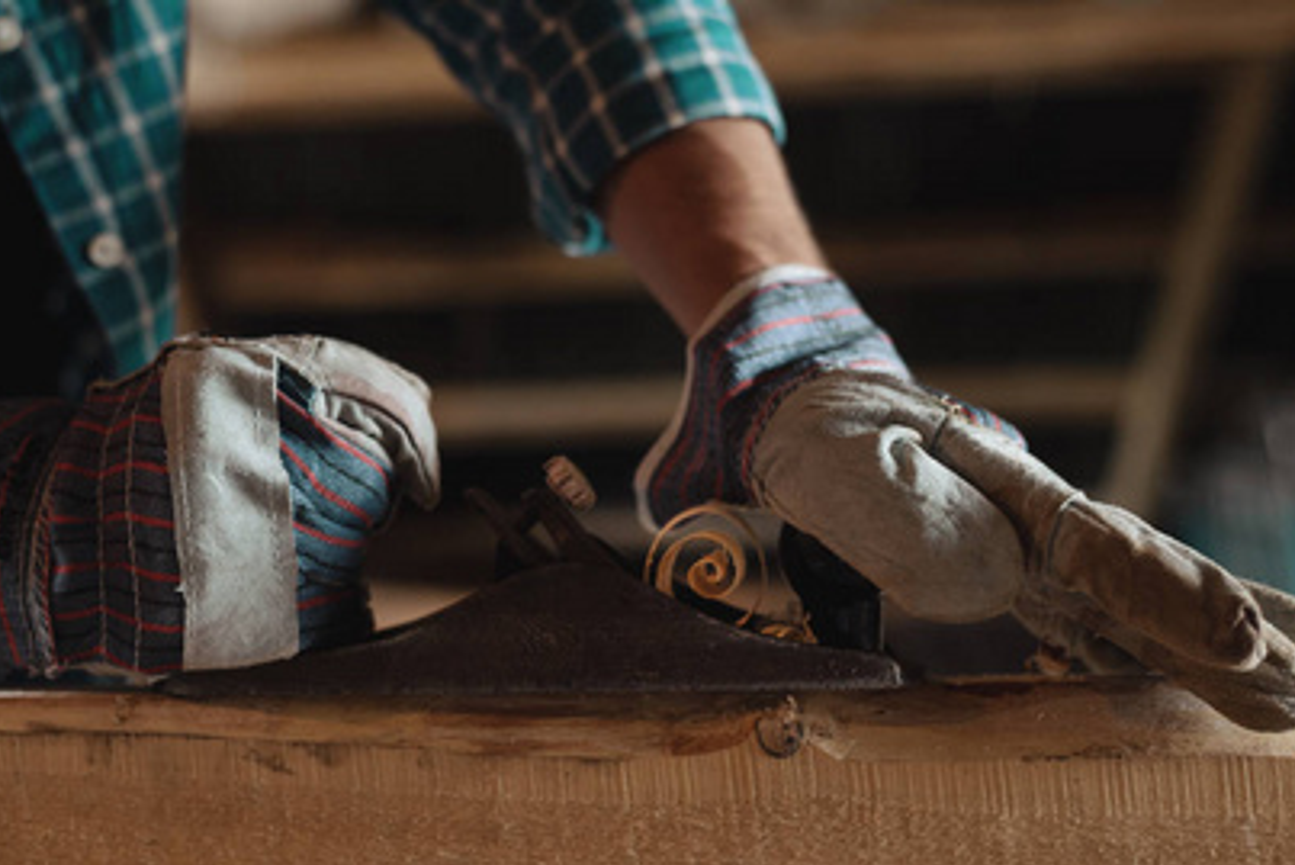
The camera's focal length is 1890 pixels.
The scene depth at the hand plane near (586,631) is 78 cm.
Measured in 3D, the distance from point (933,413) to point (46,464) is 37 cm.
The distance separating the hand plane near (586,631) and the glove cuff near (753,381) is roughly 14 cm.
The direct distance between point (40,651) and the curled wood shaving near (708,561) works out to 28 cm.
Looking through the camera, point (40,651) is about 78 cm away.
Looking through the camera, the curled wood shaving near (708,561) is about 81 cm away.
From where the picture was taken, the glove cuff near (753,381) is about 83 cm away.
